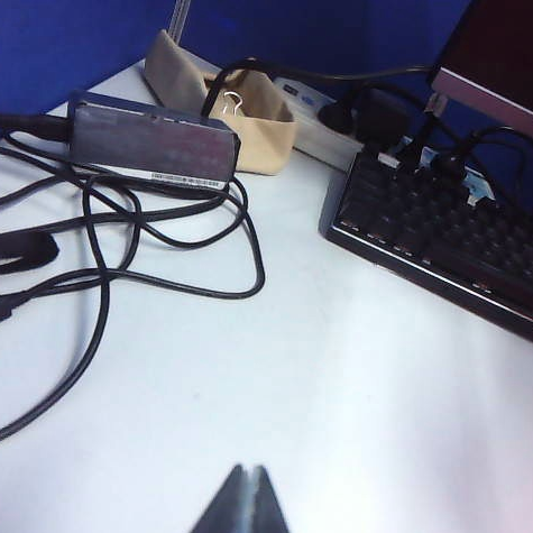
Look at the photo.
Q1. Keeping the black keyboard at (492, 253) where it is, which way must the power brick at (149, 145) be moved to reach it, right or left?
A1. Right.

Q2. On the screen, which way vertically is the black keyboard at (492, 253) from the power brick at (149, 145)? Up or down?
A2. Down.

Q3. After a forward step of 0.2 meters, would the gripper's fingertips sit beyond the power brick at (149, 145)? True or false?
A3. False.

